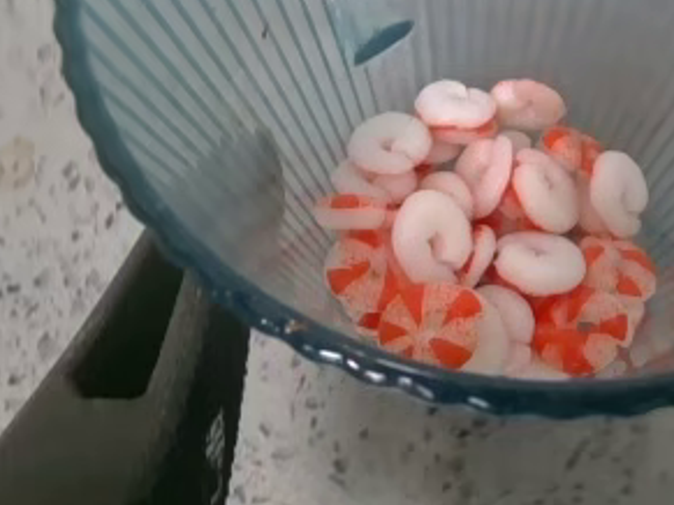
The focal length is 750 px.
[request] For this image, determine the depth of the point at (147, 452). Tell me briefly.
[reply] Maybe 7.6 cm.
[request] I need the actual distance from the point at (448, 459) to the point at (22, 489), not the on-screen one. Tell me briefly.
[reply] Straight line: 10.2 cm.
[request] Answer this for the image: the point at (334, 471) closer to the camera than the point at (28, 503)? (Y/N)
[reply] N
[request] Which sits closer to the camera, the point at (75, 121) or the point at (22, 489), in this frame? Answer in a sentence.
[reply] The closer one is the point at (22, 489).
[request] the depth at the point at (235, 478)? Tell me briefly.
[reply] Close to 16.4 cm.
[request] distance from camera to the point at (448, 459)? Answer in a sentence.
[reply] Its depth is about 15.8 cm.
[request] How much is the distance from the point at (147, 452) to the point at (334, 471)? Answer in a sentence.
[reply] It comes to 9.1 cm.
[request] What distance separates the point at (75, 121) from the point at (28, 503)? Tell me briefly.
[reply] Somewhere around 14.2 cm.
